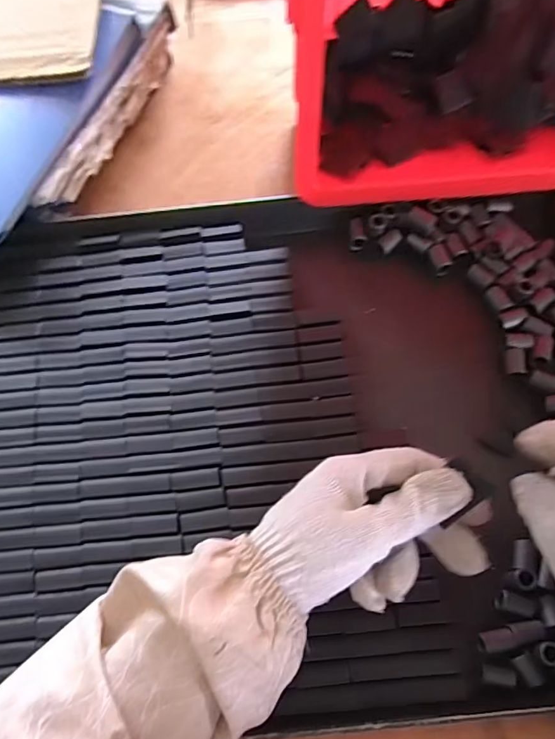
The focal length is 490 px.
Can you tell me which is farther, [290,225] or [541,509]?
[290,225]

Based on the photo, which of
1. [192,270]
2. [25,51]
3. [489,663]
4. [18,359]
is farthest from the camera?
[25,51]

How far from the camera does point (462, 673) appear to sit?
10.35 inches

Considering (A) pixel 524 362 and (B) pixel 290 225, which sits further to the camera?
(B) pixel 290 225

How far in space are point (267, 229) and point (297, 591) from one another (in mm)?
301

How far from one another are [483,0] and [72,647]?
1.820ft

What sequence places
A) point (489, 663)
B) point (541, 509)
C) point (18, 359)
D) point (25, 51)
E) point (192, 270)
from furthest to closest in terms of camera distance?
point (25, 51) > point (192, 270) > point (18, 359) > point (489, 663) > point (541, 509)

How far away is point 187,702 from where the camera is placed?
0.20 meters

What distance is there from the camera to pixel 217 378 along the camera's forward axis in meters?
0.37

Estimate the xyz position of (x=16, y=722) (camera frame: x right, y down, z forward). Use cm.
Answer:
(-12.8, 17.2, 18.9)

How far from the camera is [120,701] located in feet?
0.64

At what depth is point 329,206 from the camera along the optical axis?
17.45 inches

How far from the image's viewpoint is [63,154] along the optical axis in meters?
0.43

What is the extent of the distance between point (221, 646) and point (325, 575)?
0.06m

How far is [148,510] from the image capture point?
1.018ft

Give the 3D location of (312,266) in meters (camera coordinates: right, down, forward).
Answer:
(0.025, -0.067, 0.429)

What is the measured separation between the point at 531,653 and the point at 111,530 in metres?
0.28

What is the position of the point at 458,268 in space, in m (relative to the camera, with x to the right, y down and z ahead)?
(0.139, -0.064, 0.433)

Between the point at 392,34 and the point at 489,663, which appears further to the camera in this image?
the point at 392,34

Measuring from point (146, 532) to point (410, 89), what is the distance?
1.349 ft

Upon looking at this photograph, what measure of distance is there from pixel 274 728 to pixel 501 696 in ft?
0.46

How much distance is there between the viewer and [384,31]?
0.49 m

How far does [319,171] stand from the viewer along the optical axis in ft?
1.43
